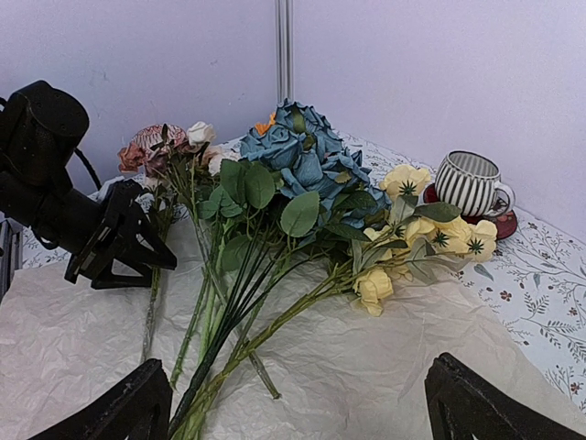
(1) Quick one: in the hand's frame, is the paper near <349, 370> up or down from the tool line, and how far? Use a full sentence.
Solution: The up/down offset of the paper near <349, 370> from the tool axis, in the gripper frame, is 13.8 centimeters down.
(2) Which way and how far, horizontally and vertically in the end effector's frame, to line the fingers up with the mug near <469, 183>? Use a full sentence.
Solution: Aligning the claw with the mug near <469, 183> in the end effector's frame takes 23.8 centimeters right and 3.0 centimeters down.
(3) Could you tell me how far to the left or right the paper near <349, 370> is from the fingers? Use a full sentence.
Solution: In the left-right direction, the paper near <349, 370> is displaced from the claw by 4.7 centimeters right.
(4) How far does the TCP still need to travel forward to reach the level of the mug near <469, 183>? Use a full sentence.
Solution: The along-axis distance from the fingertips to the mug near <469, 183> works out to 30.0 centimeters.
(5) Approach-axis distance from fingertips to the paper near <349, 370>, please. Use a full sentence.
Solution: The along-axis distance from the fingertips to the paper near <349, 370> works out to 10.6 centimeters.
